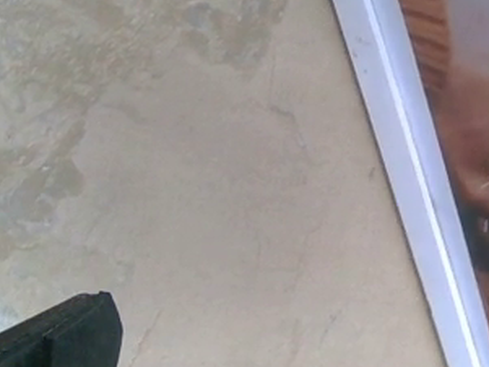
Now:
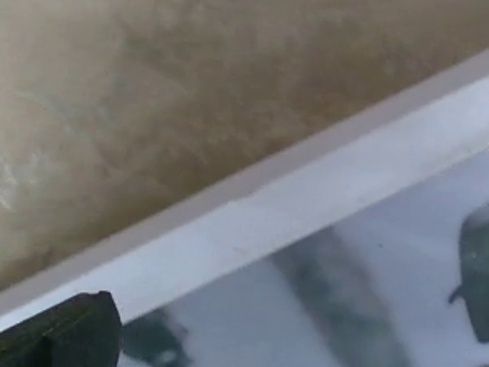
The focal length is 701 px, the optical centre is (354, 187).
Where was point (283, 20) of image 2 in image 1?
out of view
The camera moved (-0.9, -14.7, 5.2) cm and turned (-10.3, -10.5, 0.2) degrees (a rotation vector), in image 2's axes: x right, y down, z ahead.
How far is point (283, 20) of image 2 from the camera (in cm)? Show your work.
Match in image 1: out of view, so can't triangulate
Depth: about 27.2 cm
